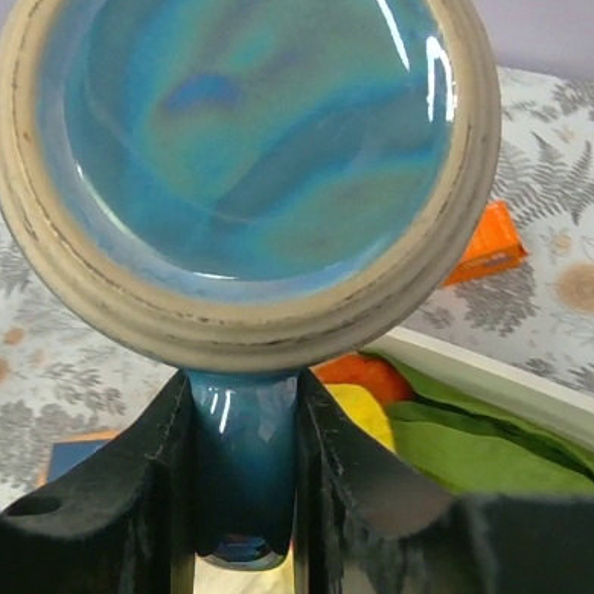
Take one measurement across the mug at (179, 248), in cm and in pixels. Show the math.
Actual size: about 6.7 cm
Edges: (22, 248), (463, 248)
Size in pixels = 463 - 22 = 441 px
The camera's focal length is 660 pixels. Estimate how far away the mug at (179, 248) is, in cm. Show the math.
Distance = focal length * actual size / size in pixels = 660 * 6.7 / 441 = 10.0 cm
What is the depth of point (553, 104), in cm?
54.5
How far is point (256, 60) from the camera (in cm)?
10.3
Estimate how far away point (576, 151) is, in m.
0.52
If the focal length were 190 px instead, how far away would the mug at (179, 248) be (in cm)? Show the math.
Distance = focal length * actual size / size in pixels = 190 * 6.7 / 441 = 2.9 cm
